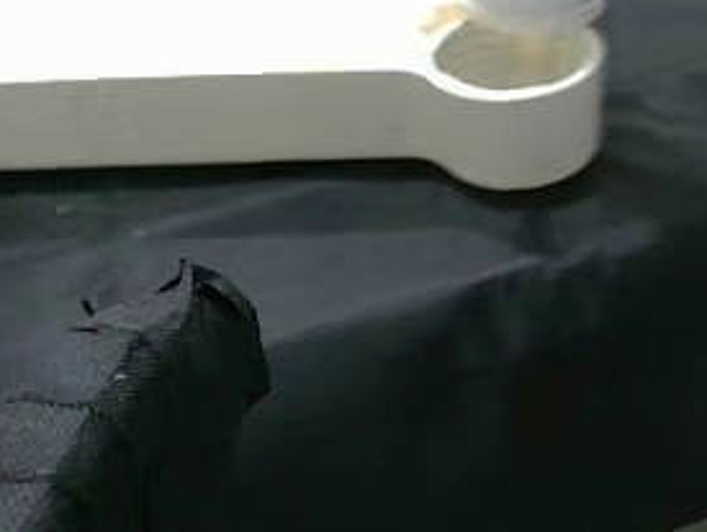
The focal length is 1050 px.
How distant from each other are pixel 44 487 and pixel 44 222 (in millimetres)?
278

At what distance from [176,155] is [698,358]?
176 millimetres

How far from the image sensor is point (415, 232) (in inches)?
11.89

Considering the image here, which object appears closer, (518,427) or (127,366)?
(127,366)

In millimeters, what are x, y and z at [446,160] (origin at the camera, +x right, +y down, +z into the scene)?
(29, -33, 322)

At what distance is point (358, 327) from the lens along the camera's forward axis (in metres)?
0.278

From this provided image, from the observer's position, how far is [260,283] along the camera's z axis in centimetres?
29.6

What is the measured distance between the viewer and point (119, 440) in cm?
7.9

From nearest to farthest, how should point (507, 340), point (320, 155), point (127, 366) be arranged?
point (127, 366) < point (507, 340) < point (320, 155)

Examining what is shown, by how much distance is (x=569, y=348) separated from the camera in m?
0.283

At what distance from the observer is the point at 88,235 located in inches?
12.94

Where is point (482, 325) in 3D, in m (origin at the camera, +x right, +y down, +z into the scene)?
(0.034, 0.015, 0.279)

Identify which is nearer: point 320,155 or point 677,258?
point 677,258

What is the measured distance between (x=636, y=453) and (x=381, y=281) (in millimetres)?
92

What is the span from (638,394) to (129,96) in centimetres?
18.1

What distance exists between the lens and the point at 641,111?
331 millimetres

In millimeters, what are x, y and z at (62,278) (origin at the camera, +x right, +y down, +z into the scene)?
(-81, 3, 315)

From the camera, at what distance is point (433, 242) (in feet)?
0.976

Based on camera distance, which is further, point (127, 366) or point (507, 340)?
point (507, 340)

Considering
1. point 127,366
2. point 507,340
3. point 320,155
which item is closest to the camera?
point 127,366

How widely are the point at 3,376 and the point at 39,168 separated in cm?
9.8

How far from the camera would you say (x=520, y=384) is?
286 mm

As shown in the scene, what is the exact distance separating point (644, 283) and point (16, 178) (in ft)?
0.679
